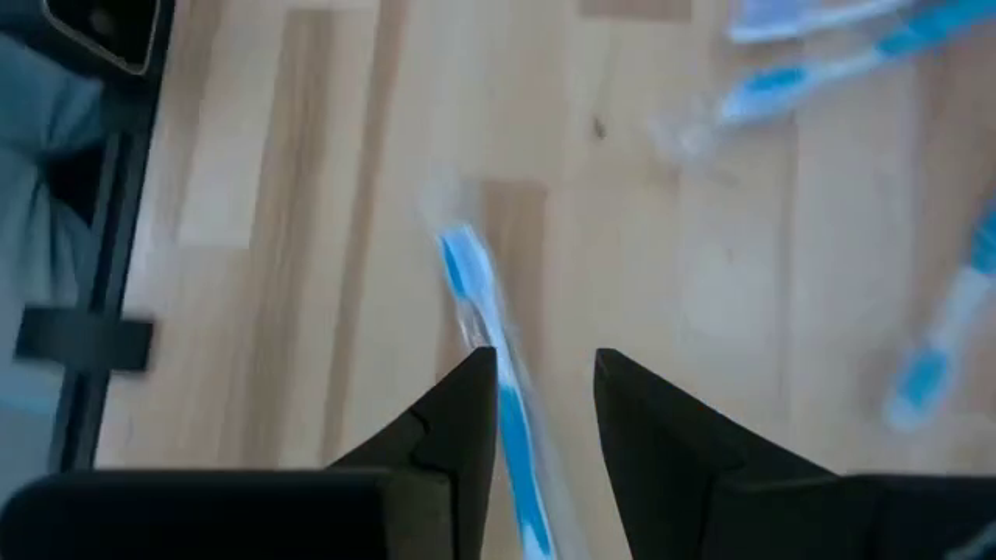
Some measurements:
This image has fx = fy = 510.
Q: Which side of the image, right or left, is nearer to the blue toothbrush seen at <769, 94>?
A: right
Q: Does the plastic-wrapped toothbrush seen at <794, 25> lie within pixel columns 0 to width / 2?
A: no
